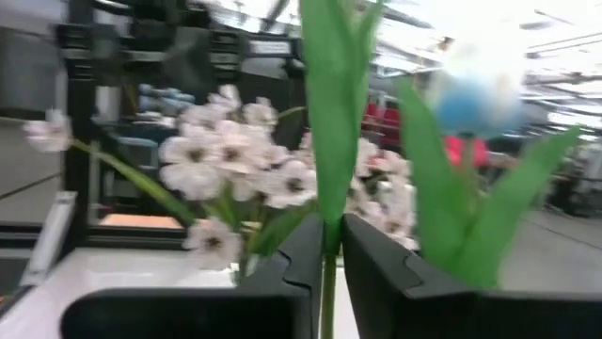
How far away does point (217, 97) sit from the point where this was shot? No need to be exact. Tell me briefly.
Approximately 23 centimeters.
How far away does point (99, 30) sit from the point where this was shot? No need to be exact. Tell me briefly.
Approximately 30 centimeters.
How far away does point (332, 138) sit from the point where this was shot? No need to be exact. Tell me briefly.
Approximately 10 centimeters.
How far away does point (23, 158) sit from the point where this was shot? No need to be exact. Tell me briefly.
Approximately 377 centimeters.
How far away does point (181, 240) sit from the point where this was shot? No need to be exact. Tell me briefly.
Approximately 60 centimeters.
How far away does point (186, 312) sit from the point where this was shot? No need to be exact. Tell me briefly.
Approximately 3 centimeters.
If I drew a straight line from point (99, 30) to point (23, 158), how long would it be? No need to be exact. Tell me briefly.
roughly 479 centimeters
